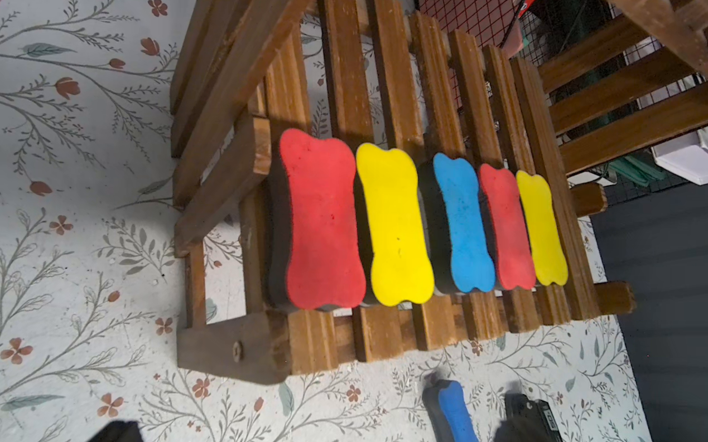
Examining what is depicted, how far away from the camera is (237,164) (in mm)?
156

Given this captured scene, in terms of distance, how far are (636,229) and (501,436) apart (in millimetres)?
746

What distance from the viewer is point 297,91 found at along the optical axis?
18.2 centimetres

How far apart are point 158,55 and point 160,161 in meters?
0.09

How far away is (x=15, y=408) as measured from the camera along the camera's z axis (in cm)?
19.1

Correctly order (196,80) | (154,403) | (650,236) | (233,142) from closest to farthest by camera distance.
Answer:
(233,142)
(196,80)
(154,403)
(650,236)

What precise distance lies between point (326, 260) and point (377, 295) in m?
0.03

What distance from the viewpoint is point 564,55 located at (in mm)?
335

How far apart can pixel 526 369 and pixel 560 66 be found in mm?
330

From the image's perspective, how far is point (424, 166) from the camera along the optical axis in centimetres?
20.9

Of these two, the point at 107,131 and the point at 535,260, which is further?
the point at 107,131

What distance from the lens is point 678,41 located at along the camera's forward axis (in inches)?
6.88

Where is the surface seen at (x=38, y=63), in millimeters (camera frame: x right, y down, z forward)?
(-223, -104, 241)

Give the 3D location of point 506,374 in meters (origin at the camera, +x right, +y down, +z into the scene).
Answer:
(0.174, 0.169, 0.460)

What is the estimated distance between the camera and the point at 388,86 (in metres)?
0.23

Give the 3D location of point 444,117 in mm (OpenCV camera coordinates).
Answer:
(57, -63, 252)

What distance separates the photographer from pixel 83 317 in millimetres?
222

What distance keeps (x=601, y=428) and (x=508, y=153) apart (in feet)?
1.51

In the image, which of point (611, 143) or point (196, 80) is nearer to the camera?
point (196, 80)

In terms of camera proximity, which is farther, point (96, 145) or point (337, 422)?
point (337, 422)

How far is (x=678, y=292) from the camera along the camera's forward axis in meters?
0.66

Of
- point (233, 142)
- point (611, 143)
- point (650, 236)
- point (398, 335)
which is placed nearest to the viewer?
point (233, 142)

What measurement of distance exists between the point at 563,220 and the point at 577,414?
348 millimetres
